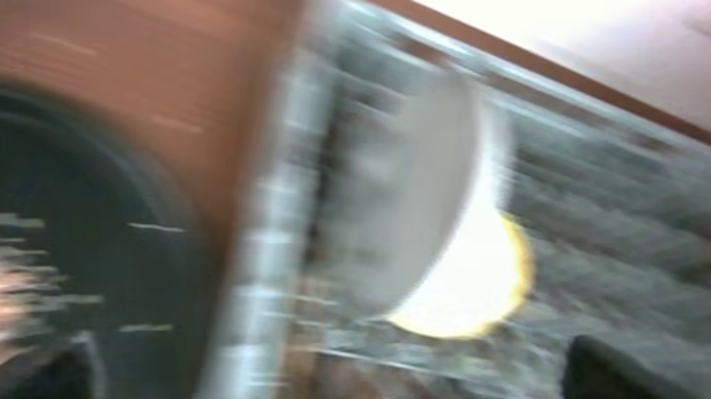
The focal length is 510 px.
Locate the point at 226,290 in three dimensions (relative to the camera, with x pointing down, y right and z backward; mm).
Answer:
(71, -101, -395)

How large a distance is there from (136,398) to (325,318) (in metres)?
0.15

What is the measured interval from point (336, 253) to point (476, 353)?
6.22 inches

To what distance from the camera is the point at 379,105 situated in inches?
19.47

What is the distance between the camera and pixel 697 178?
58.7 centimetres

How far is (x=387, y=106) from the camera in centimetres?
49.7

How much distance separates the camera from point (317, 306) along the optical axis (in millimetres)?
413

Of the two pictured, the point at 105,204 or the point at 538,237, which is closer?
the point at 105,204

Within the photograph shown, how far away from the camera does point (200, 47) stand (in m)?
0.45

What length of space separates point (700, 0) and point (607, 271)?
1.029 feet

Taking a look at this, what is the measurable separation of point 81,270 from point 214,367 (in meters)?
0.12

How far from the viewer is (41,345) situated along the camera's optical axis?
330mm

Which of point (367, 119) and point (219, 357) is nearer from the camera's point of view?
point (219, 357)

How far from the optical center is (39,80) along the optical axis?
0.38 m

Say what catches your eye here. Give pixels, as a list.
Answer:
- plate (420, 190)

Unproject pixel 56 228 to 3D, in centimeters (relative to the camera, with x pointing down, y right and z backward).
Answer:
(2.1, -21.5, -35.3)

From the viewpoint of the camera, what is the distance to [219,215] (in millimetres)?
414

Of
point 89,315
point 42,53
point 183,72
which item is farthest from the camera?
point 183,72
